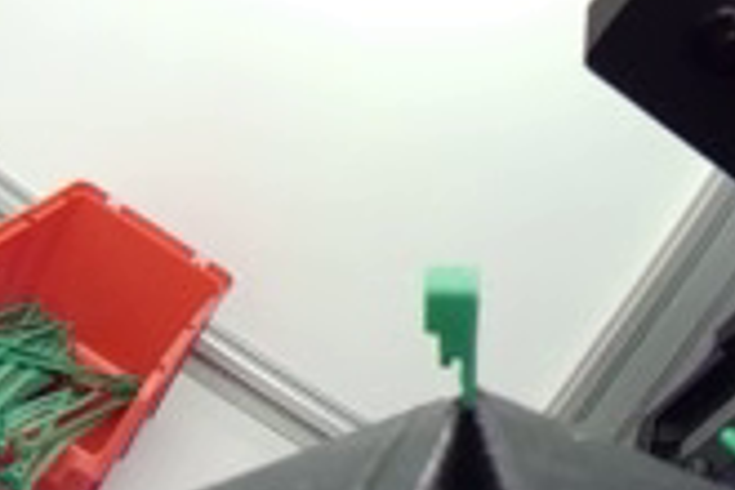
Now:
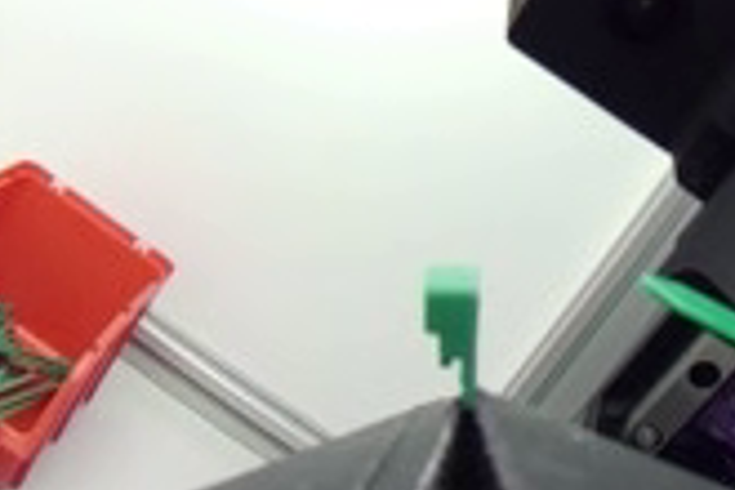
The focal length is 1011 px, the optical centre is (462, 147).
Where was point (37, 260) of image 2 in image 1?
[96, 279]
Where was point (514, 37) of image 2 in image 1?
[592, 62]
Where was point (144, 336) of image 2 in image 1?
[207, 350]
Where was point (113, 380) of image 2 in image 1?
[177, 395]
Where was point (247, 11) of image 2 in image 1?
[294, 20]
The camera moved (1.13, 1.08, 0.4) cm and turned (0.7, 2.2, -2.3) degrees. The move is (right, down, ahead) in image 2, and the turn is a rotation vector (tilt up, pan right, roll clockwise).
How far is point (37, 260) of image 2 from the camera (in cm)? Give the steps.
In image 1: (96, 279)
Lens distortion: too large to triangulate
Depth ≈ 70.7 cm
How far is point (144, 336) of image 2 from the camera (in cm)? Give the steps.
In image 1: (207, 350)
Lens distortion: too large to triangulate
Depth ≈ 80.7 cm
